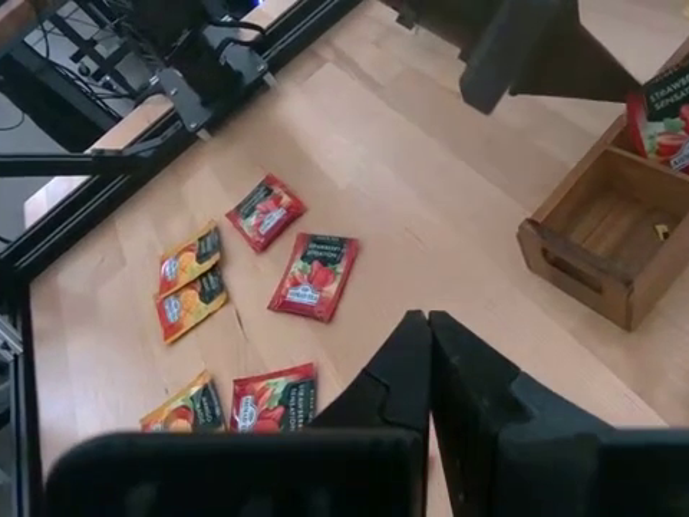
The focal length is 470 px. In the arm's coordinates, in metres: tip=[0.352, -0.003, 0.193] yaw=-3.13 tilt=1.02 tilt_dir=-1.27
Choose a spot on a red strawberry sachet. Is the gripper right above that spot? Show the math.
Red strawberry sachet: pixel (683, 112)
Going straight down, the gripper lands at: (562, 470)
Error right in the image ≈ 0.115 m
Error up in the image ≈ 0.181 m
Image right, in the arm's axes = (cos(yaw), sin(yaw)) = (cos(-3.13), sin(-3.13)) = (-1.000, -0.012)
Image up, in the arm's axes = (-sin(yaw), cos(yaw)) = (0.012, -1.000)
Move = error right * image right + error up * image up = 0.115 * (-1.000, -0.012) + 0.181 * (0.012, -1.000) = (-0.113, -0.182) m
New position = tip + move = (0.352, -0.003) + (-0.113, -0.182) = (0.239, -0.185) m
Distance to move = sqrt((-0.113)^2 + (-0.182)^2) = 0.214 m
Lined up (within 0.02 m)? 0.214 >= 0.02, so no
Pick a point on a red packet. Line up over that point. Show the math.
Red packet: pixel (307, 295)
Going straight down, the gripper lands at: (562, 470)
Error right in the image ≈ -0.175 m
Error up in the image ≈ 0.145 m
Image right, in the arm's axes = (cos(yaw), sin(yaw)) = (cos(-3.13), sin(-3.13)) = (-1.000, -0.012)
Image up, in the arm's axes = (-sin(yaw), cos(yaw)) = (0.012, -1.000)
Move = error right * image right + error up * image up = -0.175 * (-1.000, -0.012) + 0.145 * (0.012, -1.000) = (0.177, -0.143) m
New position = tip + move = (0.352, -0.003) + (0.177, -0.143) = (0.529, -0.146) m
Distance to move = sqrt(0.177^2 + (-0.143)^2) = 0.228 m
Lined up before moving (within 0.02 m)? 0.228 >= 0.02, so no
